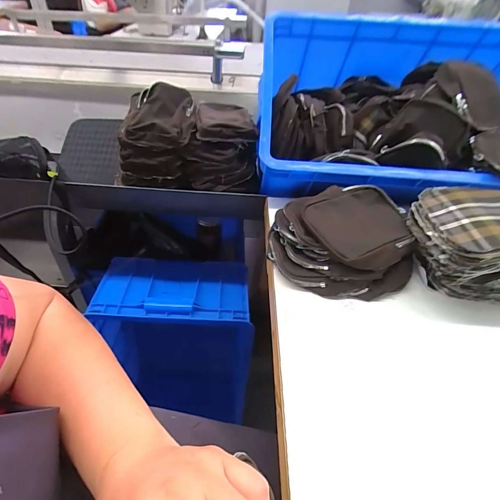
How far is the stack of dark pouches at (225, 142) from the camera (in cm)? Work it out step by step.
Edges: (221, 103), (221, 192)
Real size ≈ 16.8 cm
Size in pixels = 192 − 103 = 89 px
Focal length ≈ 320 px
Depth = focal length × real size / size in pixels = 320 × 16.8 / 89 = 60.4 cm
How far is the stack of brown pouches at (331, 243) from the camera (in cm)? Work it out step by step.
Edges: (267, 243), (414, 243)
Real size ≈ 20.8 cm
Size in pixels = 414 − 267 = 147 px
Depth = focal length × real size / size in pixels = 320 × 20.8 / 147 = 45.3 cm
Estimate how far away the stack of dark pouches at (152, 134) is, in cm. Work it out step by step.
Edges: (156, 82), (156, 188)
Real size ≈ 19.8 cm
Size in pixels = 188 − 82 = 106 px
Depth = focal length × real size / size in pixels = 320 × 19.8 / 106 = 59.8 cm
